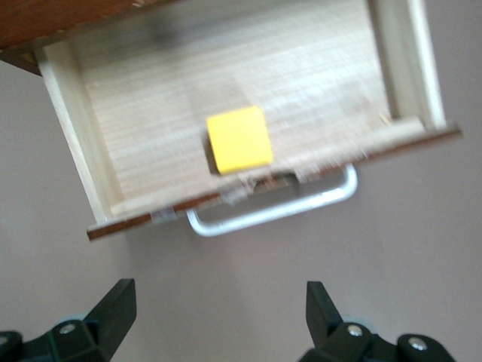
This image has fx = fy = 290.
Q: If a sideways scanning beam hits the yellow block at (238, 132) after the handle at (342, 192), is it travelling toward the left or right? Format: JSON
A: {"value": "left"}
Q: Which side of the yellow block at (238, 132) is the inner side, facing the handle at (342, 192), in the image, left or right? Format: JSON
A: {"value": "right"}
